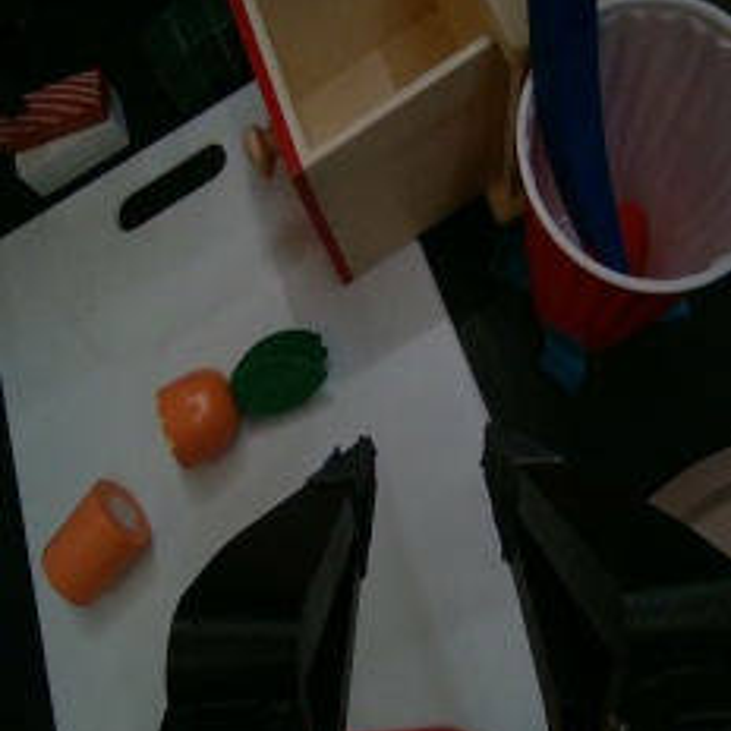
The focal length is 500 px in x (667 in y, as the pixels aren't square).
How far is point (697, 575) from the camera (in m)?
0.073
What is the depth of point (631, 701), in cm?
7.4
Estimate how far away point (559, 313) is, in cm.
23.4
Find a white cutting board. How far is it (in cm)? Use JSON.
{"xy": [96, 316], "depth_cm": 31.7}
